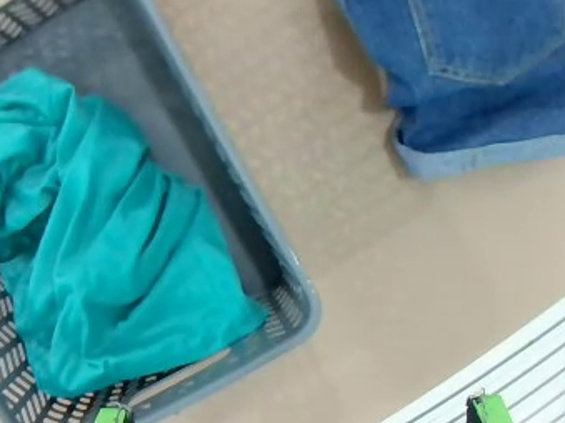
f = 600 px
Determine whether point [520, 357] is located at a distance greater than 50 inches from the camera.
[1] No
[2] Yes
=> [1]
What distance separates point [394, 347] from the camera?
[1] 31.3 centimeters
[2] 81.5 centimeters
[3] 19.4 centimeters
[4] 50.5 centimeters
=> [4]
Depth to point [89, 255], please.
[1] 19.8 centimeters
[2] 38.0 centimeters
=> [2]
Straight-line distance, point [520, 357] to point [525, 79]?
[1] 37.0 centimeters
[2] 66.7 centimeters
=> [1]
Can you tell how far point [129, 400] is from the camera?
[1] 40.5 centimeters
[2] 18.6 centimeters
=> [1]
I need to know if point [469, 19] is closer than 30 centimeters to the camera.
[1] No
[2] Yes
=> [1]
